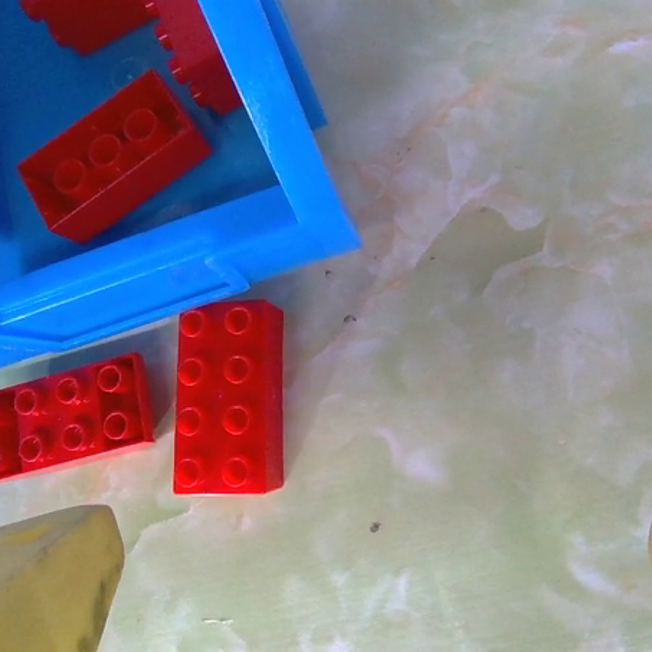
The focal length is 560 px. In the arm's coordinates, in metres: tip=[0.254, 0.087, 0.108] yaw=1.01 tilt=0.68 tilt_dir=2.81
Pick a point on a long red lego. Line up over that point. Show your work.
Long red lego: at (89, 0)
Spot straight below the gripper: (436, 479)
Error right in the image ≈ -0.125 m
Error up in the image ≈ 0.184 m
Image right, in the arm's axes = (cos(yaw), sin(yaw)) = (cos(1.01), sin(1.01)) = (0.532, 0.847)
Image up, in the arm's axes = (-sin(yaw), cos(yaw)) = (-0.847, 0.532)
Move = error right × image right + error up × image up = -0.125 × (0.532, 0.847) + 0.184 × (-0.847, 0.532) = (-0.222, -0.008) m
Goal = tip + move = (0.254, 0.087) + (-0.222, -0.008) = (0.032, 0.079) m
Length of the move = √((-0.222)² + (-0.008)²) = 0.222 m
Lined up before the move (within 0.02 m)? 0.222 ≥ 0.02, so no
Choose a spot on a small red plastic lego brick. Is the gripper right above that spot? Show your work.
Small red plastic lego brick: at (231, 341)
Spot straight below the gripper: (436, 479)
Error right in the image ≈ -0.064 m
Error up in the image ≈ 0.046 m
Image right, in the arm's axes = (cos(yaw), sin(yaw)) = (cos(1.01), sin(1.01)) = (0.532, 0.847)
Image up, in the arm's axes = (-sin(yaw), cos(yaw)) = (-0.847, 0.532)
Move = error right × image right + error up × image up = -0.064 × (0.532, 0.847) + 0.046 × (-0.847, 0.532) = (-0.073, -0.030) m
Goal = tip + move = (0.254, 0.087) + (-0.073, -0.030) = (0.181, 0.057) m
Length of the move = √((-0.073)² + (-0.030)²) = 0.079 m
Lined up (within 0.02 m)? 0.079 ≥ 0.02, so no
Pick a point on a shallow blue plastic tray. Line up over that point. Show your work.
Shallow blue plastic tray: at (3, 291)
Spot straight below the gripper: (436, 479)
Error right in the image ≈ -0.120 m
Error up in the image ≈ 0.058 m
Image right, in the arm's axes = (cos(yaw), sin(yaw)) = (cos(1.01), sin(1.01)) = (0.532, 0.847)
Image up, in the arm's axes = (-sin(yaw), cos(yaw)) = (-0.847, 0.532)
Move = error right × image right + error up × image up = -0.120 × (0.532, 0.847) + 0.058 × (-0.847, 0.532) = (-0.113, -0.071) m
Goal = tip + move = (0.254, 0.087) + (-0.113, -0.071) = (0.141, 0.016) m
Length of the move = √((-0.113)² + (-0.071)²) = 0.133 m
Lined up before the move (within 0.02 m)? 0.133 ≥ 0.02, so no
